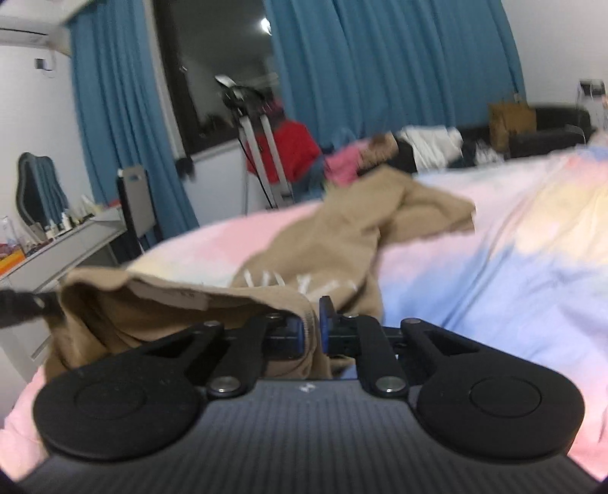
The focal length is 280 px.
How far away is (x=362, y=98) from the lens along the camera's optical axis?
1.447m

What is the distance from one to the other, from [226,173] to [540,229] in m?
1.618

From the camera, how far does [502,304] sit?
0.711 ft

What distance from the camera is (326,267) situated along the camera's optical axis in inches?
9.99

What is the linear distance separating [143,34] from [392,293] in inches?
78.11

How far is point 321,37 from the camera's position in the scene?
4.253 ft

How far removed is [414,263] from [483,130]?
1622 millimetres

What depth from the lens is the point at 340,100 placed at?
1434 mm

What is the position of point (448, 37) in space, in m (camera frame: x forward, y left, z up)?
(1.261, -0.869, 1.201)

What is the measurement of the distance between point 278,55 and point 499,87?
142.4 cm

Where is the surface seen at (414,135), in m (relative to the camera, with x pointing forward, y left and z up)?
(1.137, -0.471, 0.431)

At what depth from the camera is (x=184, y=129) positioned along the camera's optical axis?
166.6cm

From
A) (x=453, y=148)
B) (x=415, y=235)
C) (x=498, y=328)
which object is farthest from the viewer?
(x=453, y=148)

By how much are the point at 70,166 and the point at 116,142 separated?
36.8cm

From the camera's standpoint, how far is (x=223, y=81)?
3.328ft

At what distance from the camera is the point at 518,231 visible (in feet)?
1.018

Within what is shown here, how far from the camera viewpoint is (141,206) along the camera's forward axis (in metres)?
1.244

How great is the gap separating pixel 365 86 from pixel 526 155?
0.946 m

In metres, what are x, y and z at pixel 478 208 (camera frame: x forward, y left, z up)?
(0.399, -0.278, 0.041)

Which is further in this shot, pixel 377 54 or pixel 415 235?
pixel 377 54

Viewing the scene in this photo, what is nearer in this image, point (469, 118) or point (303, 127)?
point (303, 127)

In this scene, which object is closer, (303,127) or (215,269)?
(215,269)

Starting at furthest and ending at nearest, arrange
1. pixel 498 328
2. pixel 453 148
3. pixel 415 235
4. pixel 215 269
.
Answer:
pixel 453 148 > pixel 215 269 > pixel 415 235 > pixel 498 328
